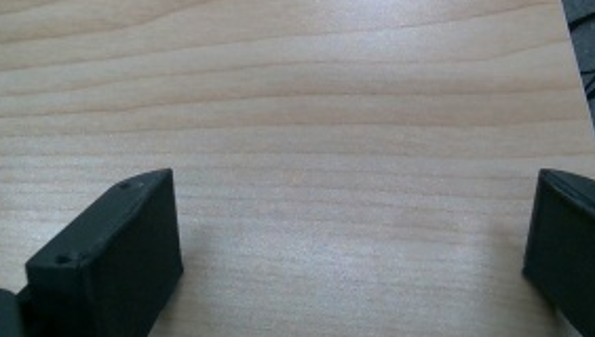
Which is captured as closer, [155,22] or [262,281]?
[262,281]

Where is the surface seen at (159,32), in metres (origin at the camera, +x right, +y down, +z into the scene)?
(-0.041, -0.041, 0.140)

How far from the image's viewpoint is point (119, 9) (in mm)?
145

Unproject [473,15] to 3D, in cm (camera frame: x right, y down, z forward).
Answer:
(5.4, -4.7, 13.8)

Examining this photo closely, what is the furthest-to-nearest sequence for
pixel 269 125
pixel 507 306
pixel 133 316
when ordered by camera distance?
pixel 269 125 → pixel 507 306 → pixel 133 316

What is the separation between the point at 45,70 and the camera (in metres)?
0.13

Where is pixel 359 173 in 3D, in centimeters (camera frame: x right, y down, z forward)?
(1.6, 0.1, 11.4)

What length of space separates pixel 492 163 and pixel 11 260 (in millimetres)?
117

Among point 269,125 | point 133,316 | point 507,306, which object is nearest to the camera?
point 133,316

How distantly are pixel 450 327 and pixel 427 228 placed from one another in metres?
0.02

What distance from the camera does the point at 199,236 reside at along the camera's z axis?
10.8cm

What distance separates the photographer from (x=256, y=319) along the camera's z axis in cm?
9.8

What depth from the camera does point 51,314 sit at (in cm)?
6.3

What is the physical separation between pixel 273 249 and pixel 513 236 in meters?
0.06

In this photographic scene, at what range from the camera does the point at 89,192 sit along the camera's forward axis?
115 millimetres

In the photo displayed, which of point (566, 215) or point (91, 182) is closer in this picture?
point (566, 215)

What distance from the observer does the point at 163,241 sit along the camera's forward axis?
8.2cm

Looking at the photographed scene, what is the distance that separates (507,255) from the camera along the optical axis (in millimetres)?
102

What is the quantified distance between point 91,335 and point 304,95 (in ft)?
0.27

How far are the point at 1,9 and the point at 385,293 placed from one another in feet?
0.47

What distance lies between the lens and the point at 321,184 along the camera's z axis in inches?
4.45

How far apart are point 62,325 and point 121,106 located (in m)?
0.08

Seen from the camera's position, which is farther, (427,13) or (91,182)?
(427,13)
